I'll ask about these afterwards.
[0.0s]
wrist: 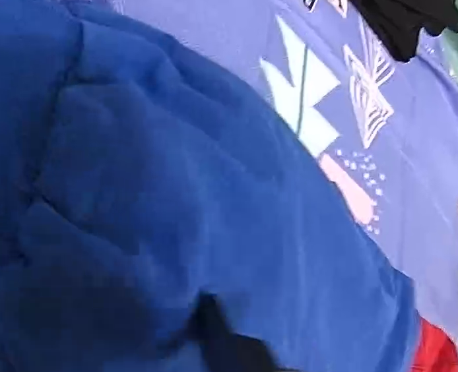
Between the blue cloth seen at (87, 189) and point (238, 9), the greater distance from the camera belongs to point (238, 9).
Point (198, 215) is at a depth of 11.3 centimetres.
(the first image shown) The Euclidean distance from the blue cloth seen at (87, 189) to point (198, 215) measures 3.1 centimetres.
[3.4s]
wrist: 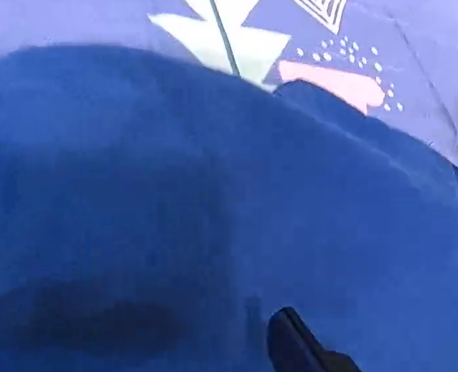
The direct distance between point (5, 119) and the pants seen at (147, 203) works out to 5.5 centimetres.
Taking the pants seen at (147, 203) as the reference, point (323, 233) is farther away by 2.5 centimetres.
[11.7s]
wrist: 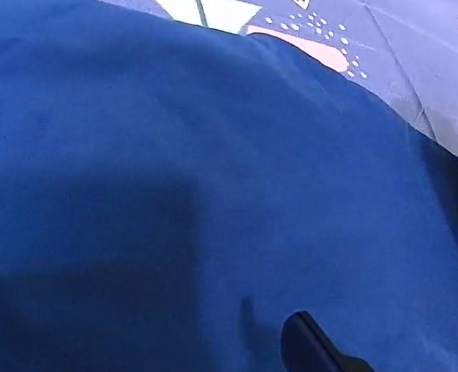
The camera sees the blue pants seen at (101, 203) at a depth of 14.1 centimetres.
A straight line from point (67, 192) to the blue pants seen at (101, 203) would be 1.3 centimetres long.
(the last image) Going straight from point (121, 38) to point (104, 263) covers 10.0 centimetres.
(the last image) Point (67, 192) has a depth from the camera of 13.6 centimetres.
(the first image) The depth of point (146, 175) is 10.8 centimetres.
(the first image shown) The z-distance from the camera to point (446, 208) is 55.8 centimetres.
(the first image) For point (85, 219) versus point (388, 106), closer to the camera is point (85, 219).
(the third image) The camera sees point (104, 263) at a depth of 13.1 centimetres.
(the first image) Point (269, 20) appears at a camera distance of 28.3 centimetres.
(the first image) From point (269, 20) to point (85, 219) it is 23.4 centimetres.
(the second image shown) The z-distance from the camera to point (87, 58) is 14.6 centimetres.
